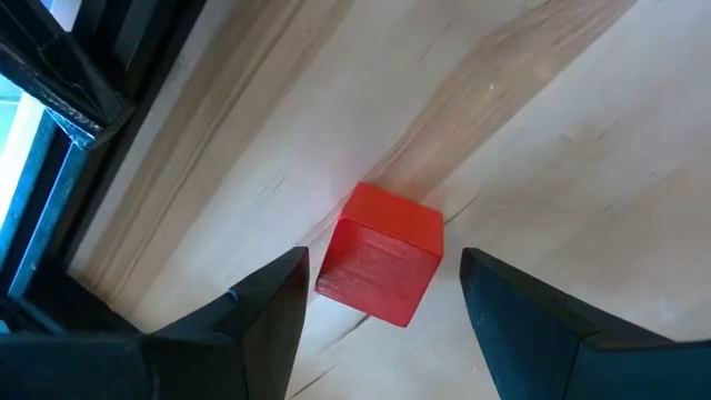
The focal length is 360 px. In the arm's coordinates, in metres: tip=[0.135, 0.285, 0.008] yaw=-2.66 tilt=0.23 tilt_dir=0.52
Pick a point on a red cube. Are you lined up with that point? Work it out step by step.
Red cube: at (383, 255)
Going straight down, the gripper lands at: (391, 265)
Offset right in the picture ≈ -0.002 m
Offset up in the picture ≈ 0.008 m
Picture right, in the arm's axes = (cos(yaw), sin(yaw)) = (cos(-2.66), sin(-2.66)) = (-0.886, -0.463)
Picture up, in the arm's axes = (-sin(yaw), cos(yaw)) = (0.463, -0.886)
Move = offset right × picture right + offset up × picture up = -0.002 × (-0.886, -0.463) + 0.008 × (0.463, -0.886) = (0.005, -0.006) m
Target = tip + move = (0.135, 0.285) + (0.005, -0.006) = (0.140, 0.279) m
Length of the move = √(0.005² + (-0.006)²) = 0.008 m
Lined up (within 0.02 m)? 0.008 < 0.02, so yes
